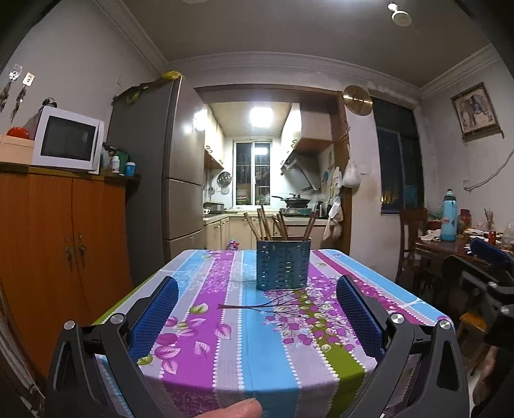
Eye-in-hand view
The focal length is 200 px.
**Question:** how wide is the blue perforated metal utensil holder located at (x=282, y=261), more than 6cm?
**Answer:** Yep.

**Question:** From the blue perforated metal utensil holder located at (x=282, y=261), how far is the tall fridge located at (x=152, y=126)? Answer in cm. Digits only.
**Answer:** 110.5

